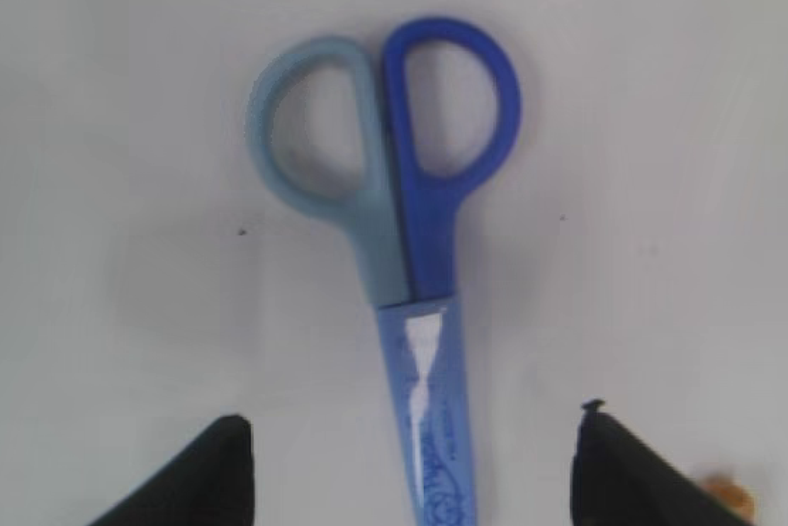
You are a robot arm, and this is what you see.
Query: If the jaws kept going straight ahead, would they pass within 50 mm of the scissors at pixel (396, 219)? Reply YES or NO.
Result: YES.
